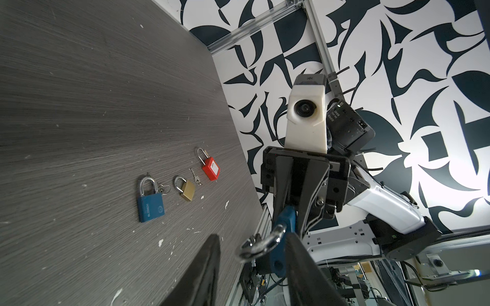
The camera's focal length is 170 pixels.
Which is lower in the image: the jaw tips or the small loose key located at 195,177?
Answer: The jaw tips are lower in the image.
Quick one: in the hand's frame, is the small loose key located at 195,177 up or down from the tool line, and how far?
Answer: Shift 15.4cm down.
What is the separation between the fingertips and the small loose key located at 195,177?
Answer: It measures 33.5cm.
